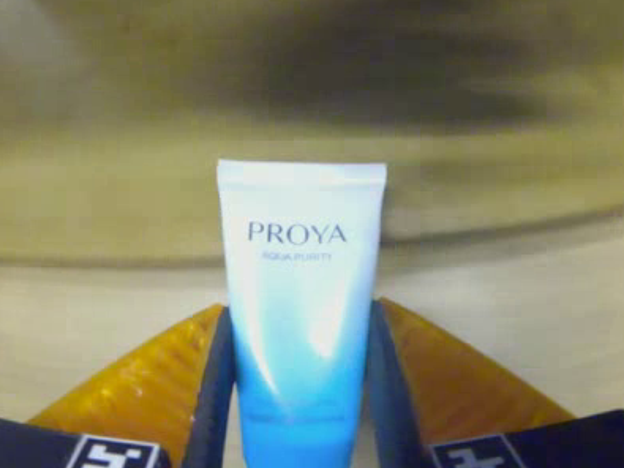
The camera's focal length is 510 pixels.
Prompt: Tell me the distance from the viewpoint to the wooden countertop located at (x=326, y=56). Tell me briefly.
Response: That's 21.0 centimetres.

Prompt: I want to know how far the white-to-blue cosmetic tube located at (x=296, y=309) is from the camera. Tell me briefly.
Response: Its depth is about 12.6 centimetres.

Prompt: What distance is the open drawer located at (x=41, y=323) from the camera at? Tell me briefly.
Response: Around 30.4 centimetres.

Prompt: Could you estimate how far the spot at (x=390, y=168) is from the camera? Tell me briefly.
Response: Roughly 19.4 centimetres from the viewpoint.

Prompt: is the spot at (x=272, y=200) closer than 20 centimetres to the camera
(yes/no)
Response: Yes.

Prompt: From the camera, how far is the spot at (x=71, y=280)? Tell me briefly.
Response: It's about 30.8 centimetres away.

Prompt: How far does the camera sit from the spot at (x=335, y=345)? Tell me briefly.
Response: About 12.9 centimetres.

